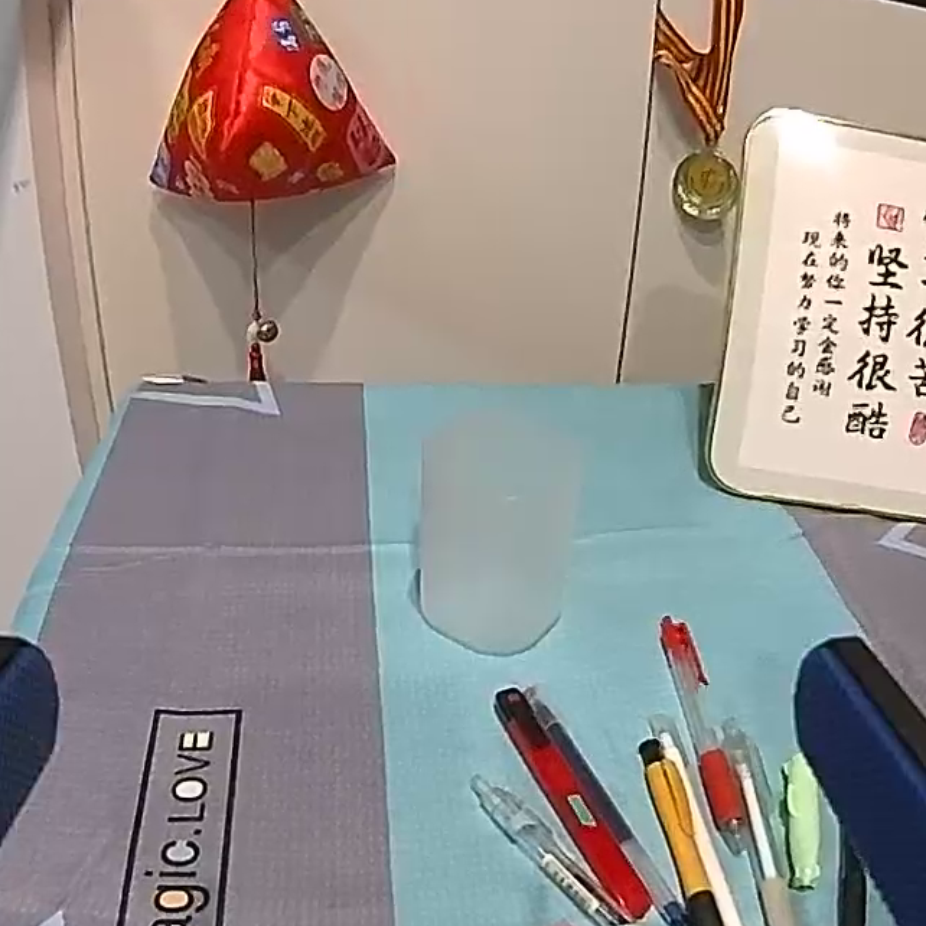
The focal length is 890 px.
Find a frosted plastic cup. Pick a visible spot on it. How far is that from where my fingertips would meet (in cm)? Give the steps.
Where the fingertips would meet: pixel (435, 623), depth ≈ 13.1 cm
Frosted plastic cup: pixel (499, 534), depth ≈ 37.7 cm
Forward = object depth − fingertip depth = 37.7 − 13.1 = 24.6 cm
Right of the fingertips ≈ 2.7 cm
Down from the fingertips ≈ 2.6 cm
Distance = √(forward² + right² + down²) = √(24.6² + 2.7² + 2.6²) = 24.9 cm
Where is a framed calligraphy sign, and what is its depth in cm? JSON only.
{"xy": [867, 318], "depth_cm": 50.4}
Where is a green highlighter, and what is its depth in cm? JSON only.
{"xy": [805, 822], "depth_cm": 30.4}
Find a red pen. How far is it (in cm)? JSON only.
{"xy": [574, 801], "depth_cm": 32.4}
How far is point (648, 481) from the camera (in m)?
0.54
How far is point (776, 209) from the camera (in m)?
0.51
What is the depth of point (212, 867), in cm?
29.3
